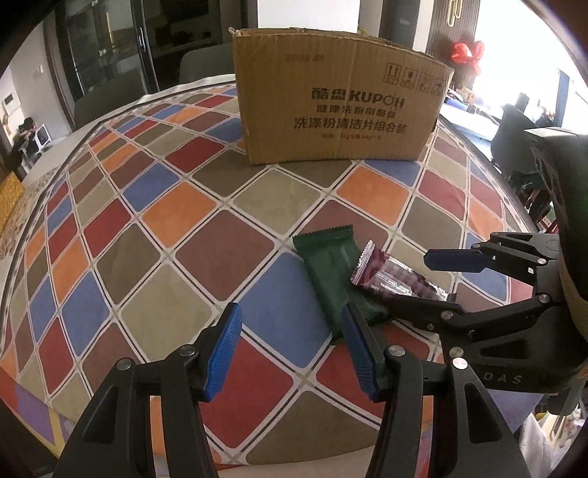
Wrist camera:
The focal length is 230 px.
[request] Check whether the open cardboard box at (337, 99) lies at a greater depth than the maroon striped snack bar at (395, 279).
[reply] yes
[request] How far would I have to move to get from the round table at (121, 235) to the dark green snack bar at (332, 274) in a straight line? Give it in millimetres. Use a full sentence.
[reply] In the real scene, the round table at (121, 235) and the dark green snack bar at (332, 274) are separated by 219mm, point to point.
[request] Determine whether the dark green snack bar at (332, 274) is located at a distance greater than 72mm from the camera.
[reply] yes
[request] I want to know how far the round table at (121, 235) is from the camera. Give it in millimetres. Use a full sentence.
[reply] The round table at (121, 235) sits 195mm from the camera.
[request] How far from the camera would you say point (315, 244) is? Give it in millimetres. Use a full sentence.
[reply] From where the picture was taken, point (315, 244) is about 181mm away.
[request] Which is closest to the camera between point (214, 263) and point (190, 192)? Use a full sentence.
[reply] Between point (214, 263) and point (190, 192), the one closer to the camera is point (214, 263).
